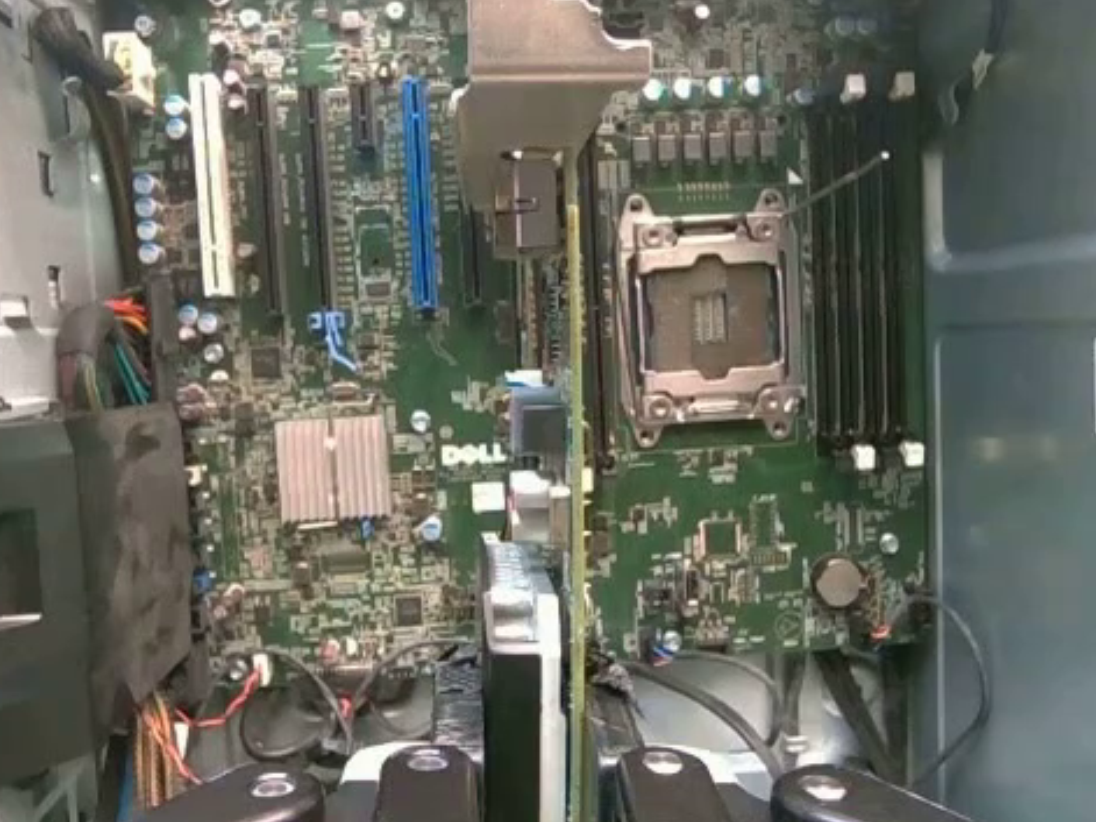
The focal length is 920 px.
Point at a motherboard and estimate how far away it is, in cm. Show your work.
Position in the image: (371, 364)
Edges: (175, 301), (916, 273)
Size in pixels = sqrt((916 - 175)^2 + (301 - 273)^2) = 742 px
True size ≈ 30.4 cm
Distance from the camera = focal length * true size / size in pixels = 920 * 30.4 / 742 = 37.7 cm
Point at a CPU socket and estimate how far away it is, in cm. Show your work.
Position in the image: (706, 282)
Edges: (704, 216), (715, 420)
Size in pixels = sqrt((715 - 704)^2 + (420 - 216)^2) = 204 px
True size ≈ 8.4 cm
Distance from the camera = focal length * true size / size in pixels = 920 * 8.4 / 204 = 37.9 cm
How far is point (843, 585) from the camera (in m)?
0.383
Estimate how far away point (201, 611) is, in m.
0.376
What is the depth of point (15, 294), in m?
0.282
